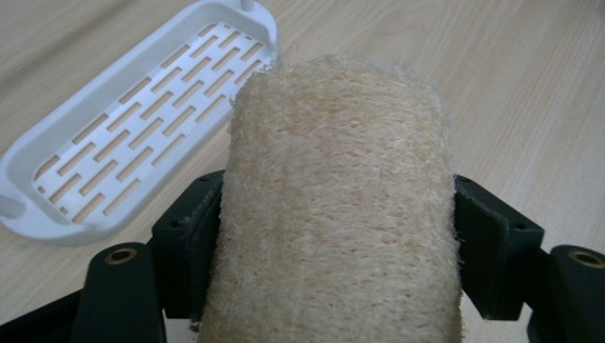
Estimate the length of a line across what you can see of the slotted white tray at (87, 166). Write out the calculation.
Real span ≈ 16.3 cm
Opposite edges: (11, 229), (273, 19)
Apparent span = √((273 - 11)² + (229 - 19)²) = 336 px
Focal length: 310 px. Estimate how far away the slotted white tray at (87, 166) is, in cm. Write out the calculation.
Depth = focal length · real span / apparent span = 310 · 16.3 / 336 = 15.0 cm
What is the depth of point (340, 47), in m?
0.192
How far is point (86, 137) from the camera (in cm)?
16.4
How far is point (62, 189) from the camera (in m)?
0.153
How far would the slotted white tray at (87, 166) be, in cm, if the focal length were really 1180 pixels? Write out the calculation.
Depth = focal length · real span / apparent span = 1180 · 16.3 / 336 = 57.2 cm
